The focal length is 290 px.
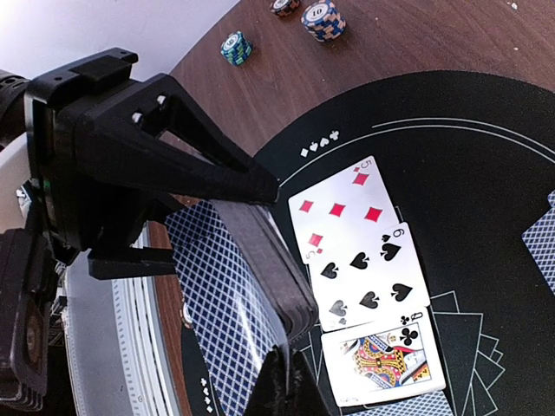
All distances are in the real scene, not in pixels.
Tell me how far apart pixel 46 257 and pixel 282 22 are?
15.04 inches

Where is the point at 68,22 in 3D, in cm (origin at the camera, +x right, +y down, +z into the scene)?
(-41.1, -35.2, 38.6)

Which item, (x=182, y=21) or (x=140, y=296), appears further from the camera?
(x=182, y=21)

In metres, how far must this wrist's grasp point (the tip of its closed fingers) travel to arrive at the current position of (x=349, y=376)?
0.131

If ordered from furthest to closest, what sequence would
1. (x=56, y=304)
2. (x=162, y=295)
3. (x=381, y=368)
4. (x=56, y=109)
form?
(x=56, y=304) → (x=162, y=295) → (x=381, y=368) → (x=56, y=109)

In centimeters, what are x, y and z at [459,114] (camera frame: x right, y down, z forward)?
(13.2, -6.8, 18.5)

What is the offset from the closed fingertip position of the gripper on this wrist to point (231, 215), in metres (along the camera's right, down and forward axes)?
(-0.020, -0.051, 0.012)

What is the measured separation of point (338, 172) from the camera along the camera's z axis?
23.9cm

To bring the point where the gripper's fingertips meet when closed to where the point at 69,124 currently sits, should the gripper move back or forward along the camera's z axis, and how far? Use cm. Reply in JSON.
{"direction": "back", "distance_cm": 1.7}

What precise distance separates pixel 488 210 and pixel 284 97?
228 millimetres

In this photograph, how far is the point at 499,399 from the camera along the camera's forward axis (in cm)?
12.4

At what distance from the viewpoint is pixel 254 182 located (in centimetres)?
11.5

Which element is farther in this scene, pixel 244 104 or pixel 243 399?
pixel 244 104

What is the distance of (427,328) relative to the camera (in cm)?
16.7

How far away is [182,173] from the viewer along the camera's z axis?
0.318ft

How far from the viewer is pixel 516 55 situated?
162mm

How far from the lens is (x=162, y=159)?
0.301ft

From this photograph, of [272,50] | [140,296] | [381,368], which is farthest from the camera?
[140,296]

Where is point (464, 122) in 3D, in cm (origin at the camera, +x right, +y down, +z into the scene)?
(13.4, -6.1, 18.2)

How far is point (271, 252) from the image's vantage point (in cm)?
9.5

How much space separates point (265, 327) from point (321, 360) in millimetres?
141

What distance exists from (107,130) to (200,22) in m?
0.536

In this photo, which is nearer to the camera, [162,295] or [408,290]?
[408,290]

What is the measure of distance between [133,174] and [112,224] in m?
0.055

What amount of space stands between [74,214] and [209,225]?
0.059 meters

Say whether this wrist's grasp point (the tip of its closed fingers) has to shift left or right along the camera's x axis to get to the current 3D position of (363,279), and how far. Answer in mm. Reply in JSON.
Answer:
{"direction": "right", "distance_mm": 58}

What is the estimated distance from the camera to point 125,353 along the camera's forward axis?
390 mm
